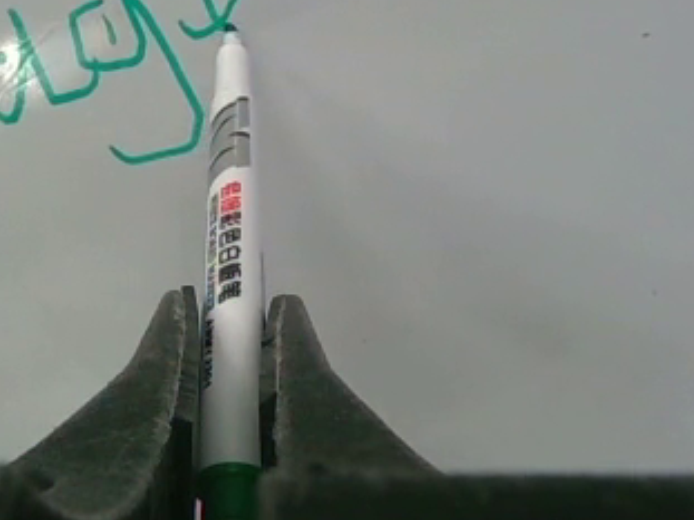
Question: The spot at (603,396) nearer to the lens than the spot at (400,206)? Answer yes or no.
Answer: no

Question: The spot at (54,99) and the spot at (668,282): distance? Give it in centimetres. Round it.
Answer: about 18 cm

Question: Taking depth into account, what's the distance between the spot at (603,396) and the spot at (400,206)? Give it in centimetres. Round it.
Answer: about 10 cm

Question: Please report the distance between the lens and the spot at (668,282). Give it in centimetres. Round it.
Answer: about 27 cm

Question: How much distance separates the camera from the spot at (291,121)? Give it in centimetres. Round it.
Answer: about 23 cm

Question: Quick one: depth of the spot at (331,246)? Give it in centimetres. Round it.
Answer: about 25 cm

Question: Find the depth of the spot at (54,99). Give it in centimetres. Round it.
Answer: about 22 cm

